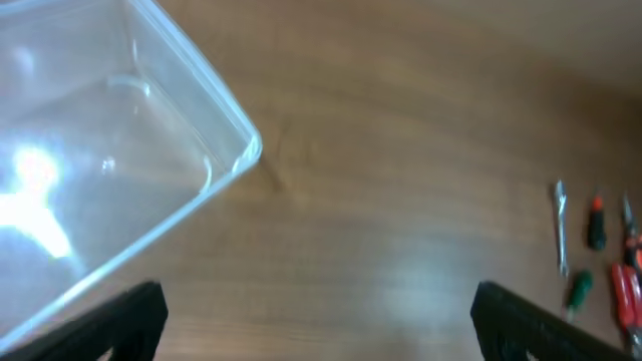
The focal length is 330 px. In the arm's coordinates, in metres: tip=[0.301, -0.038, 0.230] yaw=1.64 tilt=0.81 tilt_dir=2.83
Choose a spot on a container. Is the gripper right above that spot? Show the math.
Container: pixel (130, 138)
Going straight down, the gripper lands at: (227, 281)
Gap right in the image ≈ -0.104 m
Gap up in the image ≈ 0.135 m
Image right, in the arm's axes = (cos(yaw), sin(yaw)) = (cos(1.64), sin(1.64)) = (-0.069, 0.998)
Image up, in the arm's axes = (-sin(yaw), cos(yaw)) = (-0.998, -0.069)
Move = gap right * image right + gap up * image up = -0.104 * (-0.069, 0.998) + 0.135 * (-0.998, -0.069) = (-0.128, -0.113) m
New position = tip + move = (0.301, -0.038) + (-0.128, -0.113) = (0.173, -0.151) m
Length of the move = sqrt((-0.128)^2 + (-0.113)^2) = 0.171 m
Lined up (within 0.02 m)? 0.171 >= 0.02, so no
